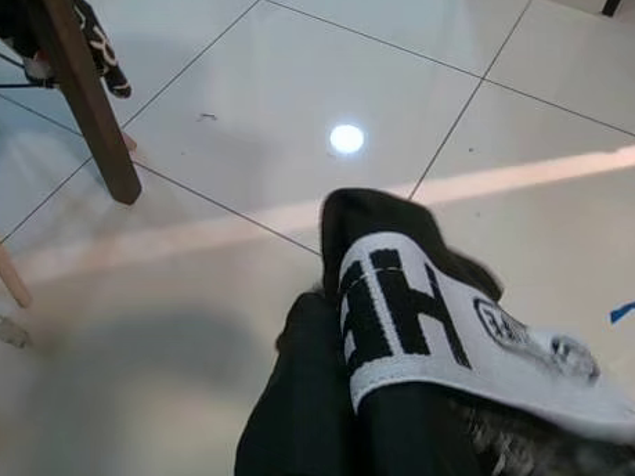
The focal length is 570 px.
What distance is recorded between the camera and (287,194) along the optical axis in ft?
3.289

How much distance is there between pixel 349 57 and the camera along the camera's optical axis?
1205 millimetres

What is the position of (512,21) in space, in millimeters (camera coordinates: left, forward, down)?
(-444, 1291, -494)

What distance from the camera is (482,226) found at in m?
0.984

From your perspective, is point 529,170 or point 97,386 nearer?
point 97,386

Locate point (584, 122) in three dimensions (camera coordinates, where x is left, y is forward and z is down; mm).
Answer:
(-530, 1128, -230)

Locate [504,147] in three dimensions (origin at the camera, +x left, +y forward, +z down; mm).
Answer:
(-358, 1084, -174)

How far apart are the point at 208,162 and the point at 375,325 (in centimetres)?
98.9

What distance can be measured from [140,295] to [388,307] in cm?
85.9

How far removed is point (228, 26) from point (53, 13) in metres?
0.635

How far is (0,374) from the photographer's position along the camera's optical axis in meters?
0.812

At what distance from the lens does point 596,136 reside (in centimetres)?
110.9

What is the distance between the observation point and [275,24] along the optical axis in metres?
1.257

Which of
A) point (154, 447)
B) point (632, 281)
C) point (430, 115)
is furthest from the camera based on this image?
point (430, 115)

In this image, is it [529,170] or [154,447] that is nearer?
[154,447]

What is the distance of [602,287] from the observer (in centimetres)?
93.3

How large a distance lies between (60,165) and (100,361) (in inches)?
15.78

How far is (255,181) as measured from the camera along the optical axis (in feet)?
3.329

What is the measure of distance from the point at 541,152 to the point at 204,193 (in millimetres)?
642

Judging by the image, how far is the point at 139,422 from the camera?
0.792m

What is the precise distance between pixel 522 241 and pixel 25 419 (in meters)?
0.835

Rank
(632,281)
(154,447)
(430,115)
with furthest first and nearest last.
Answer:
(430,115) > (632,281) > (154,447)

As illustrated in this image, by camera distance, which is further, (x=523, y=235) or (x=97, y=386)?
(x=523, y=235)
